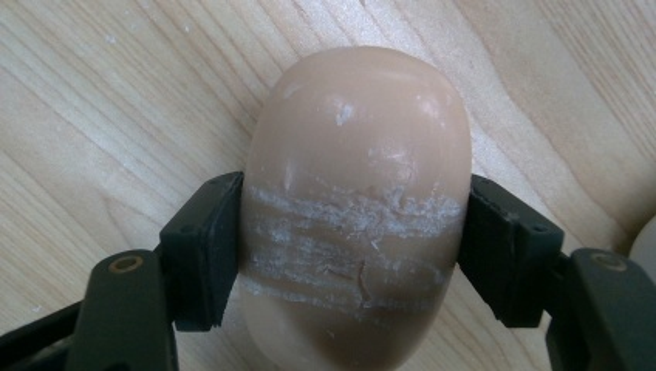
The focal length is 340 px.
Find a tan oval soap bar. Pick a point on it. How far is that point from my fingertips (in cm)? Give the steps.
Where the fingertips would meet: pixel (354, 204), depth ~ 11.2 cm
Tan oval soap bar: pixel (358, 166), depth ~ 6.9 cm
Forward = object depth - fingertip depth = 6.9 - 11.2 = -4.3 cm
Right of the fingertips ~ -0.3 cm
Down from the fingertips ~ -1.0 cm
Distance = sqrt(forward**2 + right**2 + down**2) = sqrt((-4.3)**2 + (-0.3)**2 + (-1.0)**2) = 4.4 cm
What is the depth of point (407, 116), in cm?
7.0
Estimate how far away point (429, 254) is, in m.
0.08
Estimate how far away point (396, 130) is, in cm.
6.9
